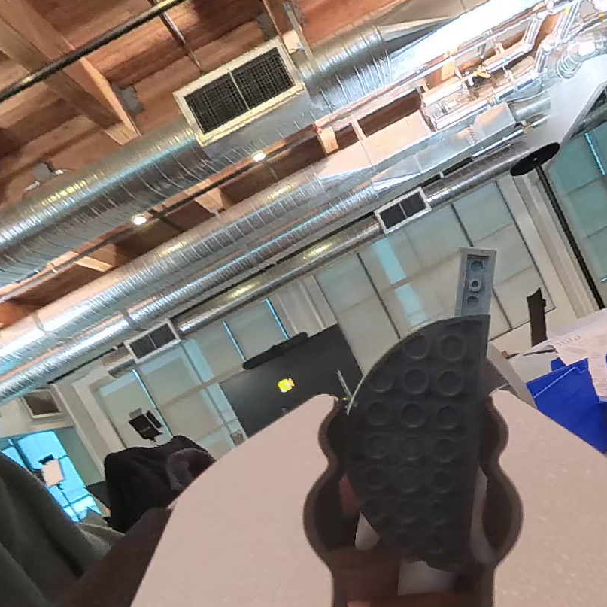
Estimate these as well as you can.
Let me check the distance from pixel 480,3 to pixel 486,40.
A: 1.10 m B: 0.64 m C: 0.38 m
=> A: 1.10 m
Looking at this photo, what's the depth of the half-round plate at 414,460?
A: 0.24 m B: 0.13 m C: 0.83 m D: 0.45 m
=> B: 0.13 m
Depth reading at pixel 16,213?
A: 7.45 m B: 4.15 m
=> B: 4.15 m
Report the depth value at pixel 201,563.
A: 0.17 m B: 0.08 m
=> B: 0.08 m
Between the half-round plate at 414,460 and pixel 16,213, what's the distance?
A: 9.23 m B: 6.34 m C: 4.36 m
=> C: 4.36 m
